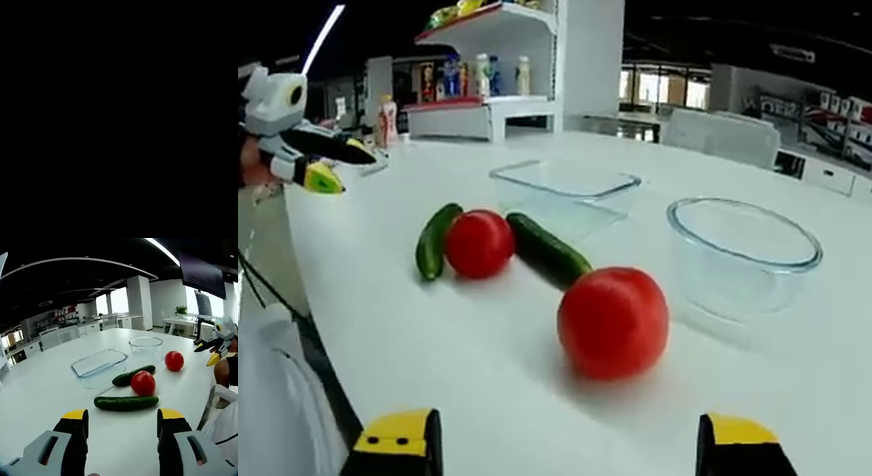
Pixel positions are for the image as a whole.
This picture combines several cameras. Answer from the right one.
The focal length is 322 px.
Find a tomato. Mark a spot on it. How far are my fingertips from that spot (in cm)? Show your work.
Where the fingertips would meet: pixel (600, 392), depth ≈ 12.8 cm
Tomato: pixel (613, 322), depth ≈ 17.9 cm
Ahead = object depth - fingertip depth = 17.9 - 12.8 = 5.1 cm
Right of the fingertips ≈ 1.2 cm
Down from the fingertips ≈ -2.0 cm
Total distance = √(ahead² + right² + down²) = √(5.1² + 1.2² + (-2.0)²) = 5.6 cm
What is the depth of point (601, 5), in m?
2.584
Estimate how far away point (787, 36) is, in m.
3.480
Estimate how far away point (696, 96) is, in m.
5.101
